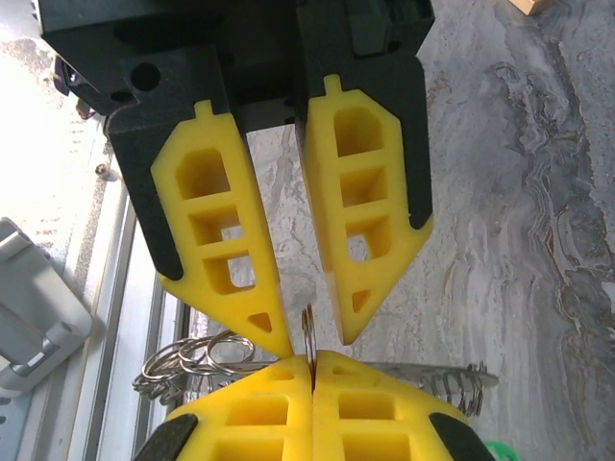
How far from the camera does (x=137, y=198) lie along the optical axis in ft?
0.266

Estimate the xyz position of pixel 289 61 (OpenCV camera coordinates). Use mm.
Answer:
(-5, -45, 99)

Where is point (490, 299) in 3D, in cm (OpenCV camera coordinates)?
(12.4, 4.7, 25.5)

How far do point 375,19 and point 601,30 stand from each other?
41.9 centimetres

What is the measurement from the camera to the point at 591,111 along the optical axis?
320mm

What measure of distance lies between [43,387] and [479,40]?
46.0 centimetres

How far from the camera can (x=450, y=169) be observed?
30.1cm

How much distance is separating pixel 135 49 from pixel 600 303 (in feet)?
0.991

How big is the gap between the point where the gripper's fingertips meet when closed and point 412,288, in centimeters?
18.2

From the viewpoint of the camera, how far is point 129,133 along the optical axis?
78 mm

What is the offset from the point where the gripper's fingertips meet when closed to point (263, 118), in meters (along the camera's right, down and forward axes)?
(-0.016, -0.073, 0.033)

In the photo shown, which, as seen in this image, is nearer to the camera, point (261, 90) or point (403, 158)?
point (403, 158)

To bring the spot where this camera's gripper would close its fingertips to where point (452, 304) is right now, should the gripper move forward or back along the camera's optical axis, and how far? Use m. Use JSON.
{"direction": "forward", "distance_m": 0.161}

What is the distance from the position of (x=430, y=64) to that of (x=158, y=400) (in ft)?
1.169

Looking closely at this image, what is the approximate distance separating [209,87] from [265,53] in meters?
0.022

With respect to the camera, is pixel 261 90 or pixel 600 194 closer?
pixel 261 90

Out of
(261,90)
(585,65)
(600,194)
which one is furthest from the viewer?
(585,65)

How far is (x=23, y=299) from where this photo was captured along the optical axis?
0.817ft

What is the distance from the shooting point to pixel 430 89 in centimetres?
33.8

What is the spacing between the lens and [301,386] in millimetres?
74

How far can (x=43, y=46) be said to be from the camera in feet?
1.246

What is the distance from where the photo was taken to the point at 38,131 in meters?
0.334

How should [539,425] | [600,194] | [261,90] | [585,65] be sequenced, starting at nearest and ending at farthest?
[261,90] < [539,425] < [600,194] < [585,65]

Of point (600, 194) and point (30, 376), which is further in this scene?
point (600, 194)

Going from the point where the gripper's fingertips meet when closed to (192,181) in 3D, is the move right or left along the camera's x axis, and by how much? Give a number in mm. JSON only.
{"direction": "left", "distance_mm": 28}

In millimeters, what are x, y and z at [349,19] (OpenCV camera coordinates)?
(8, -44, 78)

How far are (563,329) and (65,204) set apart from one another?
37.8 centimetres
